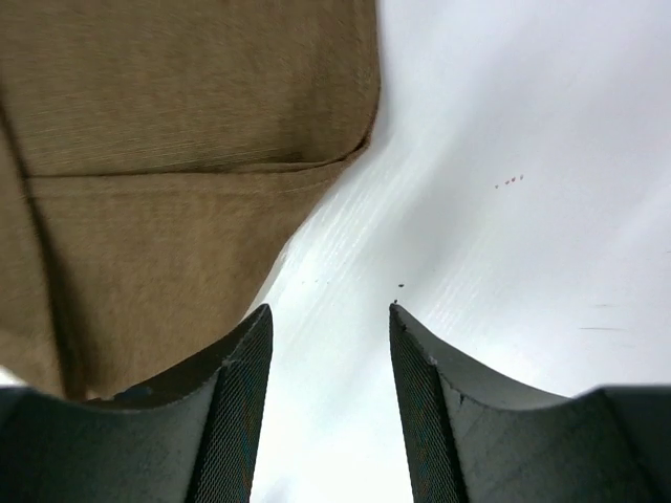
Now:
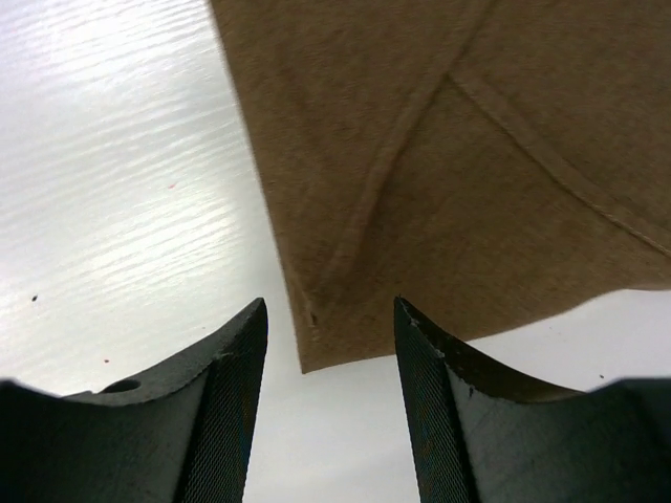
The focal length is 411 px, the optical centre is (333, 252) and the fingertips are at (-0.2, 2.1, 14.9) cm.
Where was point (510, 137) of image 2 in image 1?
[103, 195]
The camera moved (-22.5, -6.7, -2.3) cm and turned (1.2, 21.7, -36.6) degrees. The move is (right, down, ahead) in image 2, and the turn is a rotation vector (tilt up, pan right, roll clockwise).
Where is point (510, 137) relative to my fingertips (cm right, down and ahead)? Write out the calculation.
Same point in image 1: (103, 195)
Lens distortion: small
Corrected for the turn = (103, 195) rotated by (-1.2, -21.7, 36.6) degrees = (-36, -37)
Parallax in x = -36 - 510 = -546 px
Pixels from centre = -36 - 333 = -369 px
Depth = (focal length * move right - pixels from centre * move ahead) / parallax = (411 * (-22.5) - (-369) * (-2.3)) / (-546) = (-9247.5 - 848.7) / (-546) = -10096.2 / (-546) = 18.5 cm
Right of the camera = (x - centre x) * depth / focal length = (510 - 333) * 18.5 / 411 = 8.0 cm
Down from the camera = (y - centre y) * depth / focal length = (137 - 252) * 18.5 / 411 = -5.2 cm
From the fingertips = (right, down, depth) - fingertips = (8.0, -5.2, 18.5) - (-0.2, 2.1, 14.9) = (8.2, -7.3, 3.6) cm
Would the fingertips close on that exact spot? no
